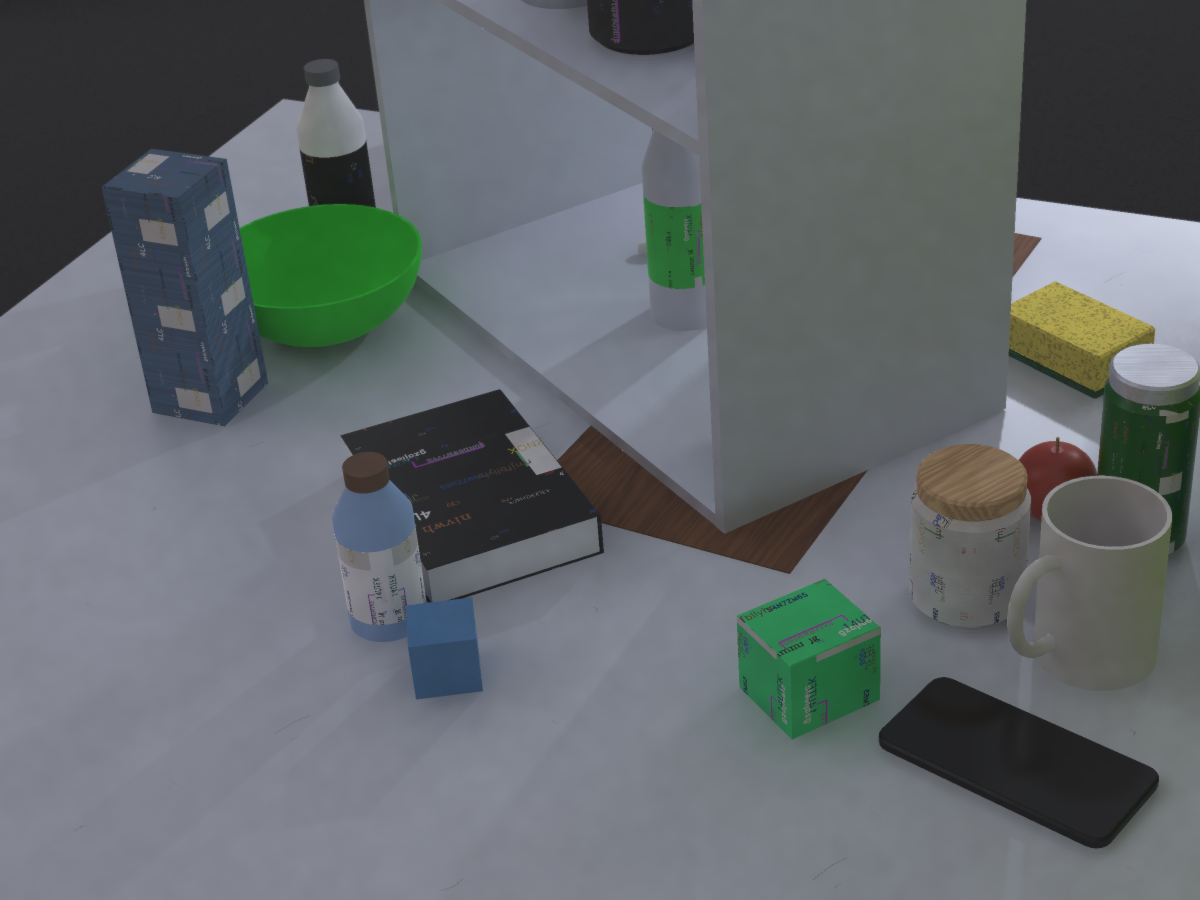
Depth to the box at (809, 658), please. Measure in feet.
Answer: By my estimate, the box at (809, 658) is 4.2 feet from the camera.
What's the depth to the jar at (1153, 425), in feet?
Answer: The distance between the lens and the jar at (1153, 425) is 4.5 feet.
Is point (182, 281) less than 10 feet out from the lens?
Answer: yes
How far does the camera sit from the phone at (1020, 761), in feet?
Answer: The phone at (1020, 761) has a depth from the camera of 4.1 feet.
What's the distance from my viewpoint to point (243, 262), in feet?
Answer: The estimated depth of point (243, 262) from the camera is 5.4 feet.
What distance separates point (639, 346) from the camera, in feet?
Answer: Along the camera's viewing axis, point (639, 346) is 5.6 feet out.
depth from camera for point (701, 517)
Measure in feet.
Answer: Point (701, 517) sits 5.0 feet from the camera.
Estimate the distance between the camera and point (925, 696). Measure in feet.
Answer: Measured from the camera, point (925, 696) is 4.3 feet away.
